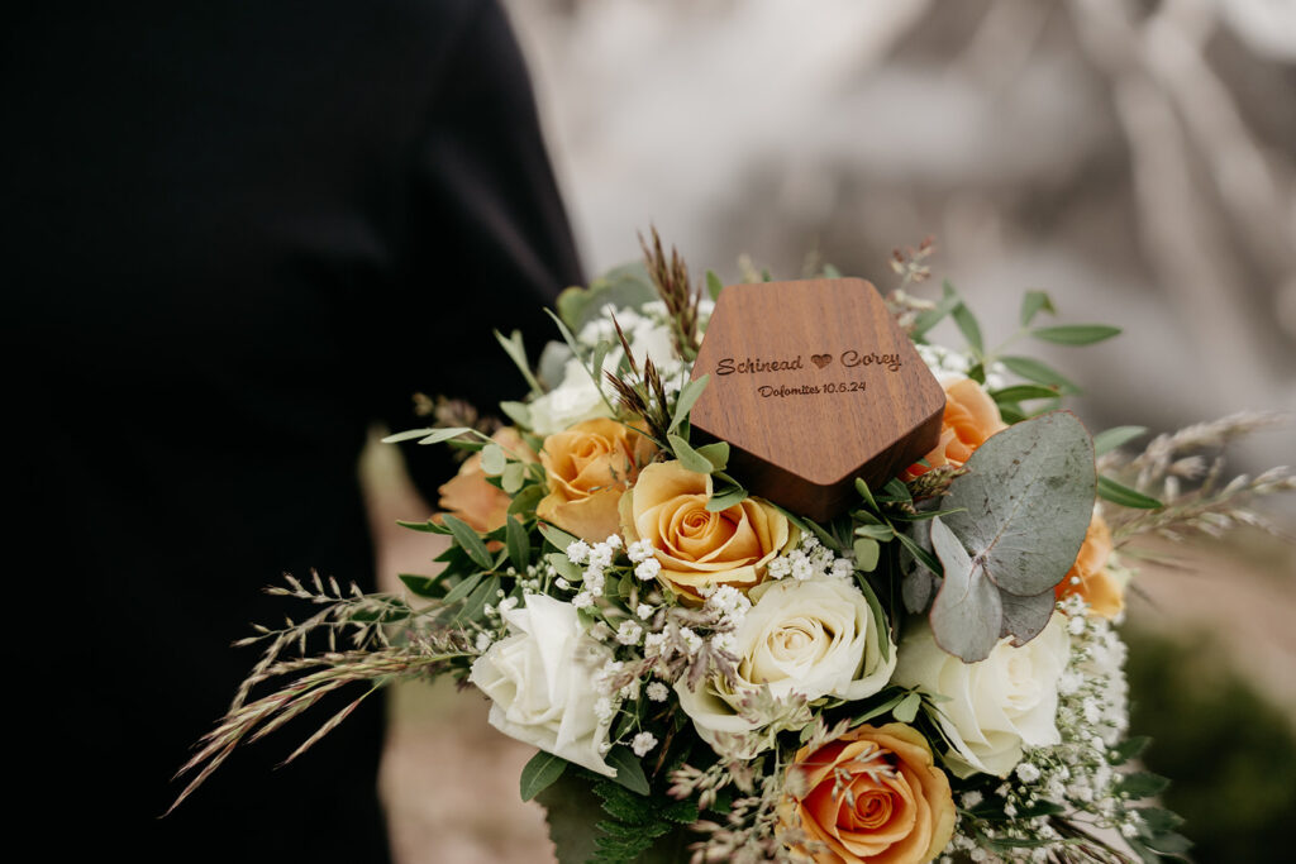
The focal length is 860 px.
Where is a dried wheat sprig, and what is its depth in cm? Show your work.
Pixel: (306, 698)
Edge pixels: (176, 773), (470, 652)
Apparent size = √((470 - 176)² + (773 - 652)²) = 318 px
Actual size ≈ 9.8 cm
Distance from the camera = focal length × actual size / apparent size = 860 × 9.8 / 318 = 26.5 cm
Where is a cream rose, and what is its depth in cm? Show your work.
Pixel: (795, 654)
Edge pixels: (686, 711), (872, 612)
Apparent size = √((872 - 686)² + (711 - 612)²) = 211 px
Actual size ≈ 6.4 cm
Distance from the camera = focal length × actual size / apparent size = 860 × 6.4 / 211 = 26.1 cm
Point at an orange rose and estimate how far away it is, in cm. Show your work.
Pixel: (701, 531)
Edge pixels: (622, 499), (772, 558)
Apparent size = √((772 - 622)² + (558 - 499)²) = 161 px
Actual size ≈ 5.1 cm
Distance from the camera = focal length × actual size / apparent size = 860 × 5.1 / 161 = 27.2 cm
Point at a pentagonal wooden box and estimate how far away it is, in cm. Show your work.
Pixel: (813, 392)
Edge pixels: (711, 315), (911, 463)
Apparent size = √((911 - 711)² + (463 - 315)²) = 249 px
Actual size ≈ 7.9 cm
Distance from the camera = focal length × actual size / apparent size = 860 × 7.9 / 249 = 27.3 cm
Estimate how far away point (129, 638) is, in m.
0.373
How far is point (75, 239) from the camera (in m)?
0.366
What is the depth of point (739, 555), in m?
0.271
